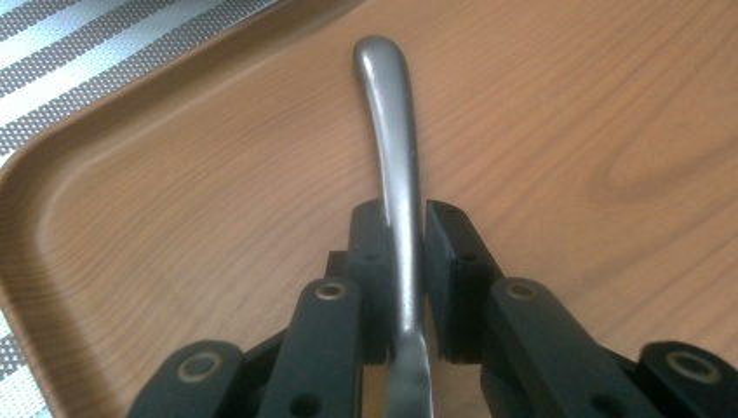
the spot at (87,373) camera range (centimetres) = 10.8
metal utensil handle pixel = (394,148)
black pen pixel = Not in this picture.
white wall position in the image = No white wall in view.
